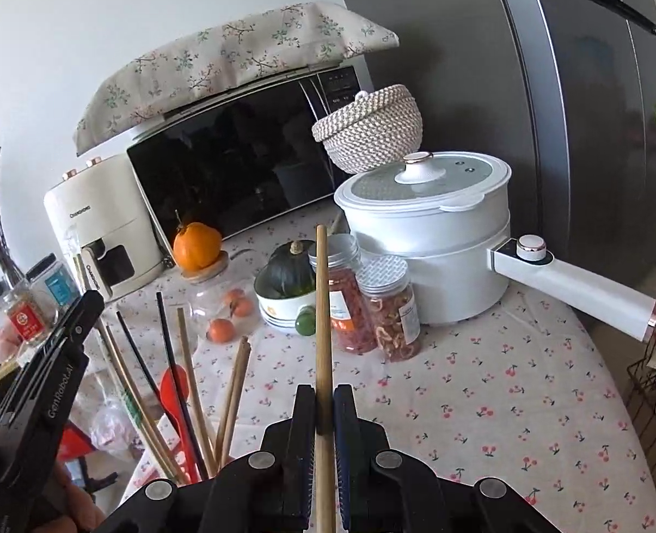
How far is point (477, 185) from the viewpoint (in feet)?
1.105

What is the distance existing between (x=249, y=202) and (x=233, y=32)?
1.074ft

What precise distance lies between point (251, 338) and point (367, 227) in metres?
0.270

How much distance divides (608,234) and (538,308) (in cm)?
35.0

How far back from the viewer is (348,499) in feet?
0.203

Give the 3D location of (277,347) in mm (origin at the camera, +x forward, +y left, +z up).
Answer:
(485, 76, -119)

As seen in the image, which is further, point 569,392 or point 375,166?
point 375,166

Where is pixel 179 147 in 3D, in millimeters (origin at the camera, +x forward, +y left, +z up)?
(525, 256, 215)

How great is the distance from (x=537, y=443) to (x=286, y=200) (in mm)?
568

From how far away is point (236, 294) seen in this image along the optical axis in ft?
1.872

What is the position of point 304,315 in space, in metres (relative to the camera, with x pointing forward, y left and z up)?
(0.416, 0.029, -0.061)

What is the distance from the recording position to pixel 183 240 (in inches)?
18.81

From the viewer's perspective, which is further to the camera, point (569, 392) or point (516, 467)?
point (569, 392)

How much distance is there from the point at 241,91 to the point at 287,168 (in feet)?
0.570

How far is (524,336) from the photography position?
36.0 centimetres

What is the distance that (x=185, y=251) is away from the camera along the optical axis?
18.80 inches

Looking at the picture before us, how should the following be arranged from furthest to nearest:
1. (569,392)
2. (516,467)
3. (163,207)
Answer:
(163,207), (569,392), (516,467)

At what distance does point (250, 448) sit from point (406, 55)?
823 millimetres

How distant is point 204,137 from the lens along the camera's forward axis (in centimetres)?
53.6

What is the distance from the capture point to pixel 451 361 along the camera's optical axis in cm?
36.9

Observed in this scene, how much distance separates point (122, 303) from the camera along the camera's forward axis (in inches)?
24.58

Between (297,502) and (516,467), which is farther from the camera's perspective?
(516,467)

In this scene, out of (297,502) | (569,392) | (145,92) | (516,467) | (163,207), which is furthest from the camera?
(163,207)
